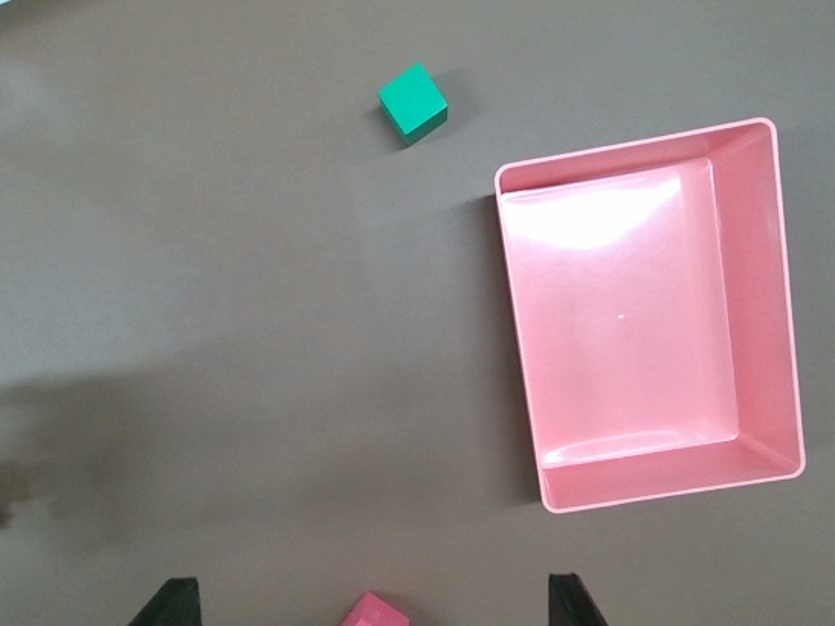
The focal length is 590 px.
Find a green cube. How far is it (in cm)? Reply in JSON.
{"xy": [412, 100], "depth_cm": 55.1}
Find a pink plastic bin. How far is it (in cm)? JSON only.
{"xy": [646, 248], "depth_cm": 60.5}
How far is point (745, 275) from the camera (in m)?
0.571
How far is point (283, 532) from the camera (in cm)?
67.1
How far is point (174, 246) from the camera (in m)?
0.628
